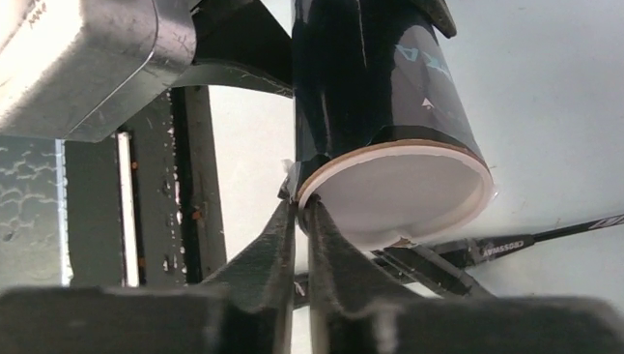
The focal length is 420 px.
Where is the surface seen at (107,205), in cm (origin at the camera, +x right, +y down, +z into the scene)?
(-19.6, 2.7, 39.7)

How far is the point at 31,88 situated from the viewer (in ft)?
0.23

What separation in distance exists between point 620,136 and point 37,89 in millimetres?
394

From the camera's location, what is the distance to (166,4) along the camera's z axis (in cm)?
7.4

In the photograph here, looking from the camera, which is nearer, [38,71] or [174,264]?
[38,71]

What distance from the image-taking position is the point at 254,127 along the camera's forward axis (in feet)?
1.26

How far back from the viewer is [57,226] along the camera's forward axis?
404 millimetres

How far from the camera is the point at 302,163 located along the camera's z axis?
0.14 metres

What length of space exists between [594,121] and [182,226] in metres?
0.36

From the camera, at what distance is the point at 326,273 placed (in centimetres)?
8.5

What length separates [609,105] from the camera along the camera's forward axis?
336 mm

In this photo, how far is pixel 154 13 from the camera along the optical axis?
0.07 metres

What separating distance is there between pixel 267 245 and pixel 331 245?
0.62 inches

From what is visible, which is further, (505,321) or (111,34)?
(111,34)

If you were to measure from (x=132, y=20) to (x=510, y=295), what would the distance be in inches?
14.25

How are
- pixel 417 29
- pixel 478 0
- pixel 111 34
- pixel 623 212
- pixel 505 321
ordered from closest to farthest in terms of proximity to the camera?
pixel 505 321 → pixel 111 34 → pixel 417 29 → pixel 623 212 → pixel 478 0

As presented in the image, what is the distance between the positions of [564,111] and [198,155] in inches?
12.74

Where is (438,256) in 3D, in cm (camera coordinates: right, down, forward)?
(9.2, 5.8, 30.8)

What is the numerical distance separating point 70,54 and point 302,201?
8.4 centimetres

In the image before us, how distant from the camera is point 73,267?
1.300 feet

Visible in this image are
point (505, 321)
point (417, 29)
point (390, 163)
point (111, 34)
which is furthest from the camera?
point (417, 29)

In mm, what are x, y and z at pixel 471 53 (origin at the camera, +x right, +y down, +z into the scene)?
(138, -107, 358)

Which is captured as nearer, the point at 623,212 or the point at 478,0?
the point at 623,212
